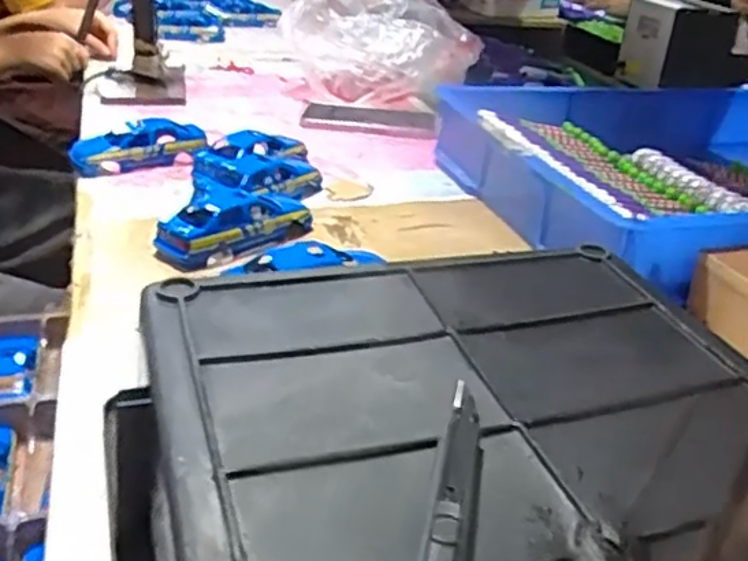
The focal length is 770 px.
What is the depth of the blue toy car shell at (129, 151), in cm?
76.4
